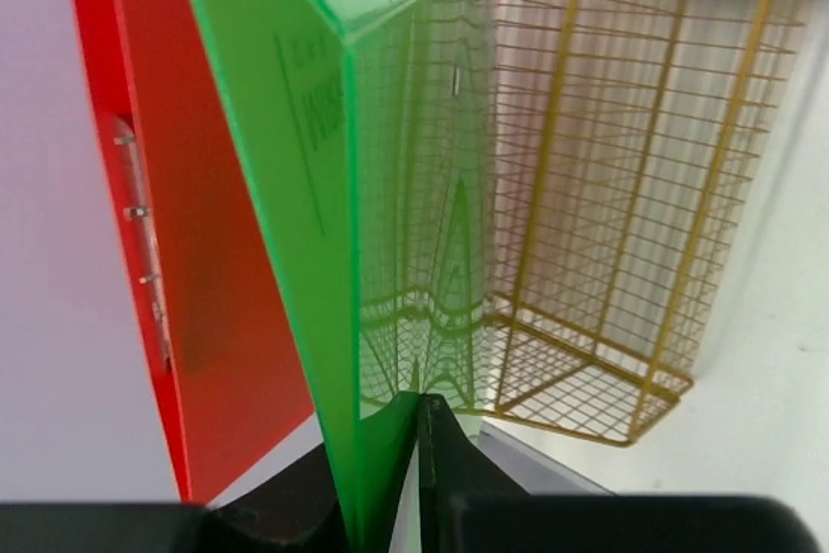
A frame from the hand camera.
whats the distance to the red folder from the gripper fingers
Answer in cm.
=> The fingertips are 12.9 cm from the red folder.
